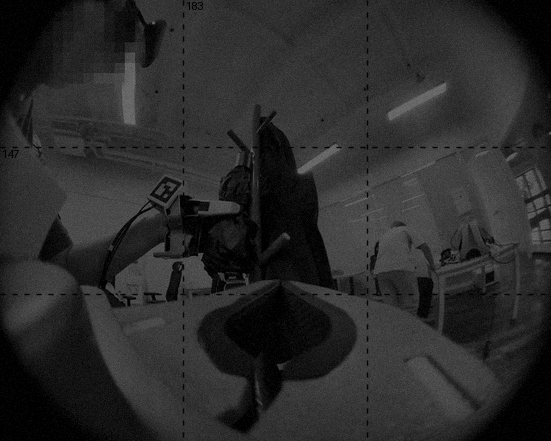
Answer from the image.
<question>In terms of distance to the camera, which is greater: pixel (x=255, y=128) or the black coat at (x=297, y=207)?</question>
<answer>Pixel (x=255, y=128) sits farther back.</answer>
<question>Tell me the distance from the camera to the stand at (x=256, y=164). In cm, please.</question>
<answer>Roughly 34.1 centimetres from the viewpoint.</answer>
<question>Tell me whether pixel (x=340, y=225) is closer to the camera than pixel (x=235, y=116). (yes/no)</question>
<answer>No.</answer>
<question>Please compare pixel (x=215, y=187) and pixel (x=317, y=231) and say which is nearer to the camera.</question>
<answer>It looks like pixel (x=317, y=231) is nearer.</answer>
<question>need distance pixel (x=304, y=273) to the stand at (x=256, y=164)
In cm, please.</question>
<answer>I get 29.3 centimetres.</answer>
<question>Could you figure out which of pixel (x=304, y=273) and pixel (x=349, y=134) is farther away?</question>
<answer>Pixel (x=349, y=134), by depth.</answer>
